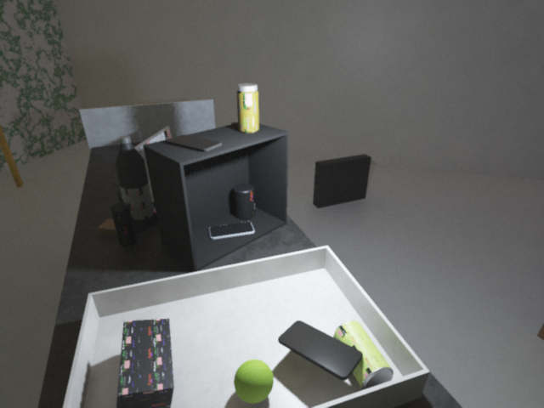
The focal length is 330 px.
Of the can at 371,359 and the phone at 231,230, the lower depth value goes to the can.
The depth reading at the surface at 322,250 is 0.91m.
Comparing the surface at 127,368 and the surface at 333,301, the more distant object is the surface at 333,301.
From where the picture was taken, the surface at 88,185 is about 1.45m away.
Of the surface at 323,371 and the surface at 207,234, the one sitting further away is the surface at 207,234.
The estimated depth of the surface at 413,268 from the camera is 1.94m.
